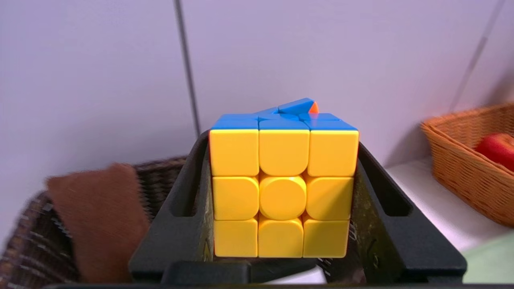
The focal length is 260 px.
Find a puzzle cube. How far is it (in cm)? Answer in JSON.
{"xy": [283, 193], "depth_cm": 11.3}
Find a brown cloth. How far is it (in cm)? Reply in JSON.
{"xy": [100, 220], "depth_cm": 21.1}
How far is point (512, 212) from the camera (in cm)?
31.7
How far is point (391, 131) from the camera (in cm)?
39.8
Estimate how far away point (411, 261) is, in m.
0.068
